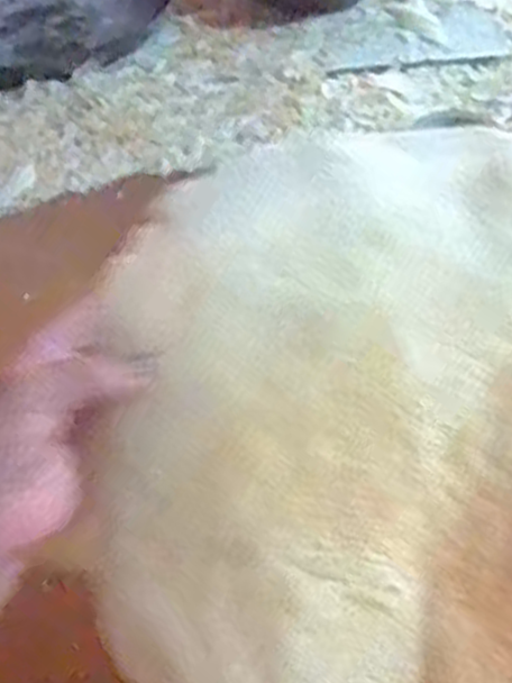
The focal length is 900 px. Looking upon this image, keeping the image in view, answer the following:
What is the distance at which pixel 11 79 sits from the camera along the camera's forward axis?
44.15 inches

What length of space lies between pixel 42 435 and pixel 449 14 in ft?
3.557

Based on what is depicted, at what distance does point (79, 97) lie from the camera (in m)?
1.097

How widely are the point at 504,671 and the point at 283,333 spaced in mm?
163

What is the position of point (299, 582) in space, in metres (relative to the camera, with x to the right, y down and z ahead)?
(0.017, 0.093, 0.343)

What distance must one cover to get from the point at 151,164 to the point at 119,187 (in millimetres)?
49

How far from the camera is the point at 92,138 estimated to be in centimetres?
105.4

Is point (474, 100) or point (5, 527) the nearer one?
point (5, 527)

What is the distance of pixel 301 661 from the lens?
1.074ft

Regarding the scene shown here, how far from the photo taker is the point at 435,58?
1180 mm

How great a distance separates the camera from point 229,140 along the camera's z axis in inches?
41.22

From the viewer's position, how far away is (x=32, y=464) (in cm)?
36.5

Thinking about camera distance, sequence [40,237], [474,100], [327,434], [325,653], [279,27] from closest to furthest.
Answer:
[325,653] < [327,434] < [40,237] < [474,100] < [279,27]

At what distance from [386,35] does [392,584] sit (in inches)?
39.70

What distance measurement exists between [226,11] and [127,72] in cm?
20.6

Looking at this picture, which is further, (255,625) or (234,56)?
(234,56)

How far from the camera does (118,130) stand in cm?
106.4

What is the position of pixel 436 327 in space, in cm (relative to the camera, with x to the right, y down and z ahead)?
(8.2, -0.6, 41.4)

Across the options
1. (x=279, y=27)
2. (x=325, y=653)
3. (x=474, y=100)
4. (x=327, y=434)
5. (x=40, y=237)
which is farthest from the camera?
(x=279, y=27)

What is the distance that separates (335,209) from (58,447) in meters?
0.171

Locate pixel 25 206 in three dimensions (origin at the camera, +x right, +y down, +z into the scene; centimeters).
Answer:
(-25.3, -14.8, 98.2)

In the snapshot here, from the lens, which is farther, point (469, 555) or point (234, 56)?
point (234, 56)

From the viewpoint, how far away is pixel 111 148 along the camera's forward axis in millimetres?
1043
